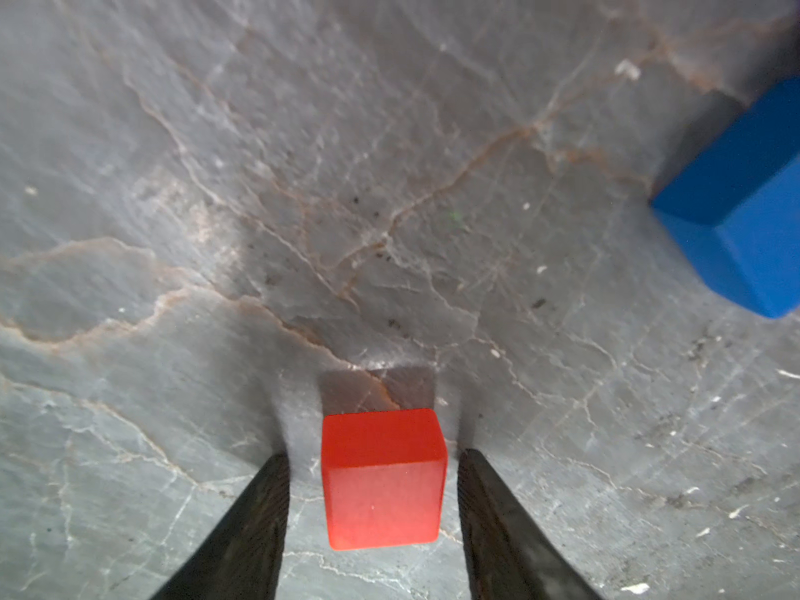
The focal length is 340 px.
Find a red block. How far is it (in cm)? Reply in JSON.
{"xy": [383, 451], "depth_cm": 8.0}
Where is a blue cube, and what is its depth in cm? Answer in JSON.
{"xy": [756, 209], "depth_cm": 5.6}
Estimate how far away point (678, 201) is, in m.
0.065
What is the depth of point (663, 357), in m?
0.089
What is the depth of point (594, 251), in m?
0.074
